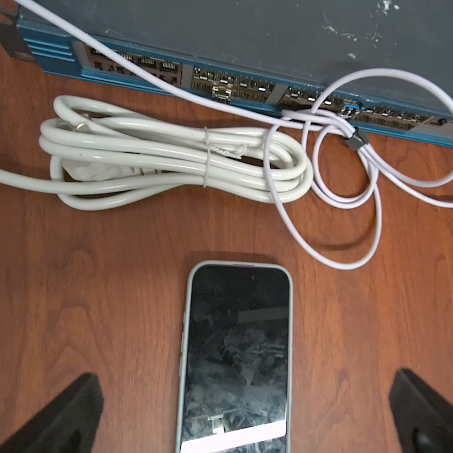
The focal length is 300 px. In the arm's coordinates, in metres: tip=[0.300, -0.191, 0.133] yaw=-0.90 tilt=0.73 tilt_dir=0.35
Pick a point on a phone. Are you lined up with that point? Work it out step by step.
Phone: pixel (236, 342)
Where the gripper would land if lowered straight down: (204, 328)
Error right in the image: about 0.022 m
Error up in the image: about -0.008 m
Image right, in the arm's axes = (cos(yaw), sin(yaw)) = (cos(-0.90), sin(-0.90)) = (0.622, -0.783)
Image up, in the arm's axes = (-sin(yaw), cos(yaw)) = (0.783, 0.622)
Move = error right * image right + error up * image up = 0.022 * (0.622, -0.783) + (-0.008) * (0.783, 0.622) = (0.007, -0.022) m
New position = tip + move = (0.300, -0.191) + (0.007, -0.022) = (0.307, -0.213) m
Length of the move = sqrt(0.007^2 + (-0.022)^2) = 0.023 m
Lined up (within 0.02 m)? 0.023 >= 0.02, so no
